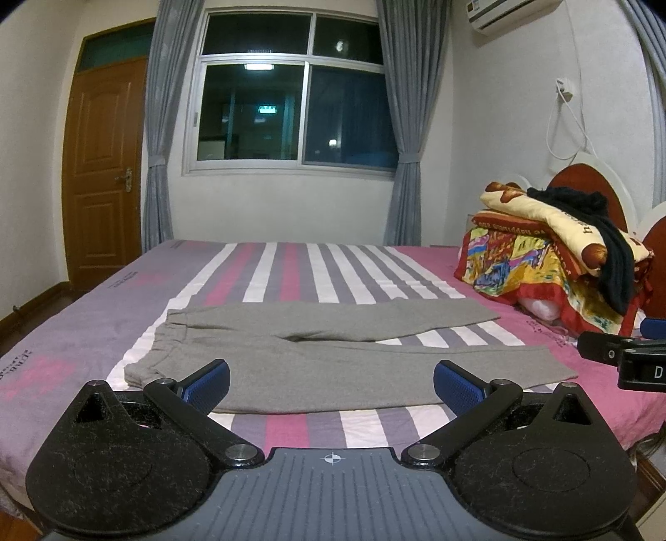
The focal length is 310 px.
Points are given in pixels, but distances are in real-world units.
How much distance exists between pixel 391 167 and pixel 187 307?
2.081 meters

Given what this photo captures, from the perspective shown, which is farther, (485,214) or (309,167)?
(309,167)

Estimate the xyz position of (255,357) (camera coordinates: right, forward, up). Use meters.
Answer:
(-0.140, 0.533, -0.124)

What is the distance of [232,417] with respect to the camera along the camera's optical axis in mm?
392

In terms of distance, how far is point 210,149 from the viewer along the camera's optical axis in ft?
6.793

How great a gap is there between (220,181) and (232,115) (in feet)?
1.764

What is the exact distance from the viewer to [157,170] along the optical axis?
6.056 feet

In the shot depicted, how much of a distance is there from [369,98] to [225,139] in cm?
117.8

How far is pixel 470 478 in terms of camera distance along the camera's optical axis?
0.162 ft

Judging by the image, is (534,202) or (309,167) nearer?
(534,202)

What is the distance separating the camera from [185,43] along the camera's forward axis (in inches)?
61.55

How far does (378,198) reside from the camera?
236.5 centimetres

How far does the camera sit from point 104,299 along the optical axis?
2.358 ft

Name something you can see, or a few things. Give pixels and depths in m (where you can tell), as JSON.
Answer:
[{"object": "brown door", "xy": [100, 166], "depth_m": 1.823}, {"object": "black garment", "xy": [617, 260]}, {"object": "bed sheet", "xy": [291, 266], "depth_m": 1.177}]

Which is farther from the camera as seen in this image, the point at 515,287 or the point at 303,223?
the point at 303,223

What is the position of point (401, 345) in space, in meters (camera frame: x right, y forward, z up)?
(0.140, 0.632, -0.119)

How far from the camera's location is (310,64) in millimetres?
1974

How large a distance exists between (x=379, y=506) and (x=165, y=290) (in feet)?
3.135
